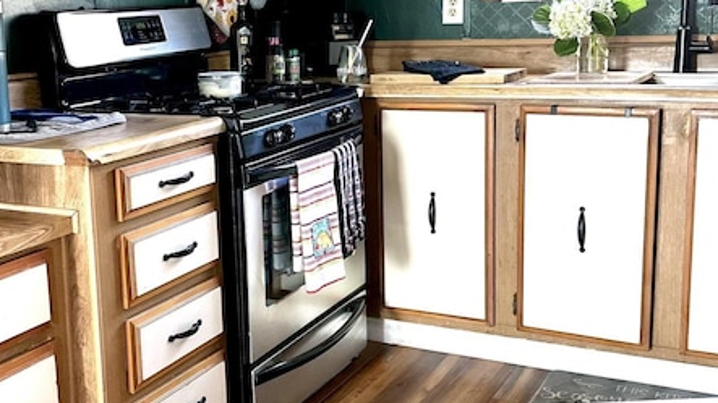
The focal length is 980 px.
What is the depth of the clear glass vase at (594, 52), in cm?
331.6
